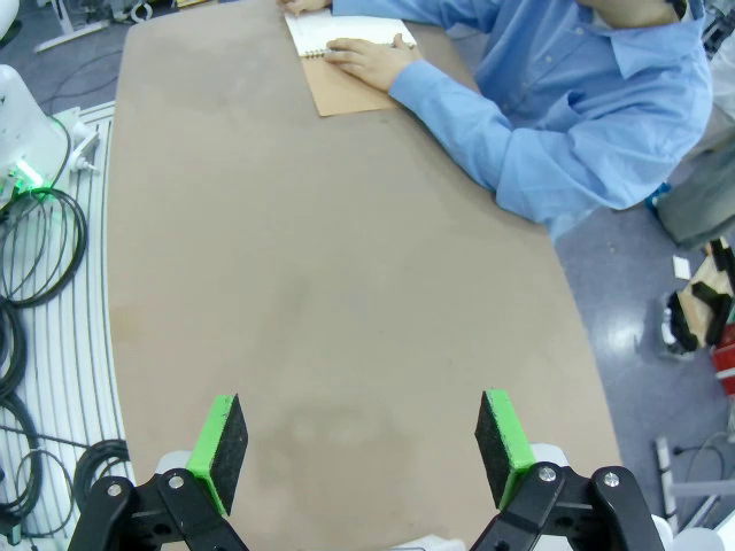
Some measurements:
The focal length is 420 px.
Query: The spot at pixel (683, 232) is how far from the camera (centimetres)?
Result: 166.1 centimetres
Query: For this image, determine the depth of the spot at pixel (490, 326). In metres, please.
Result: 0.503 metres
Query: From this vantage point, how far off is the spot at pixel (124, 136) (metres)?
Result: 0.518 metres
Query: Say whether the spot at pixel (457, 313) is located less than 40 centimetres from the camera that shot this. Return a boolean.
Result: False
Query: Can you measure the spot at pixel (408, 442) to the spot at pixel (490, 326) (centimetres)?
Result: 17.5 centimetres
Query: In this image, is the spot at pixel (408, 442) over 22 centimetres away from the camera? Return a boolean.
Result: True
